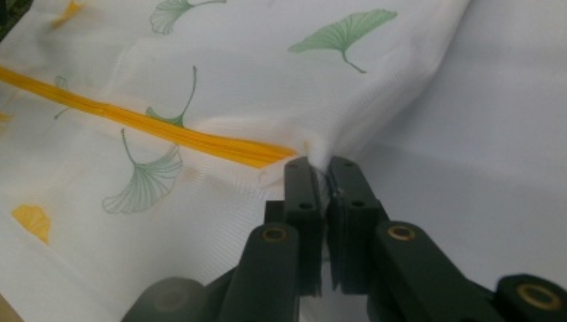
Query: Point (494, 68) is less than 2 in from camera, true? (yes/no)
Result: No.
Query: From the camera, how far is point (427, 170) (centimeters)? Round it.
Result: Looks like 13 cm.
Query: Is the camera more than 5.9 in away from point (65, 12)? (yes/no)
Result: Yes.
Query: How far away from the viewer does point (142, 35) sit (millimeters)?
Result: I'd say 248 mm.
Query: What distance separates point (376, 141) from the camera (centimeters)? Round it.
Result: The depth is 13 cm.
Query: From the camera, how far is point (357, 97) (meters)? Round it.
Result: I'd estimate 0.13 m.
